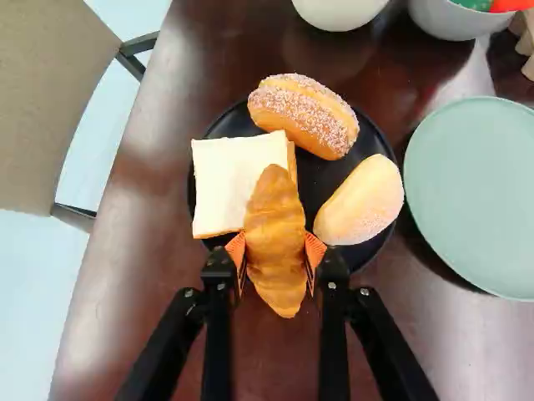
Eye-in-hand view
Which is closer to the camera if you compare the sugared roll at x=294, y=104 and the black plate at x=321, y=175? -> the sugared roll
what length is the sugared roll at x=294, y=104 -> 0.126 m
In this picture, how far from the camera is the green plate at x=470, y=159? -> 0.251 m
